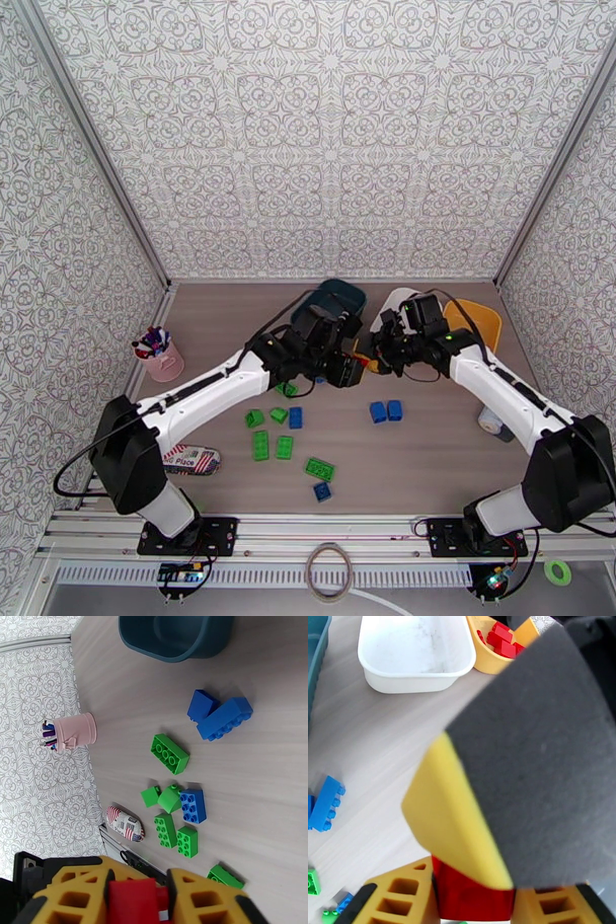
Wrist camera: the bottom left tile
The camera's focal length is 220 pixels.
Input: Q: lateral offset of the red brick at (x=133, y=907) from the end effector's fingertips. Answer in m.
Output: 0.006 metres to the left
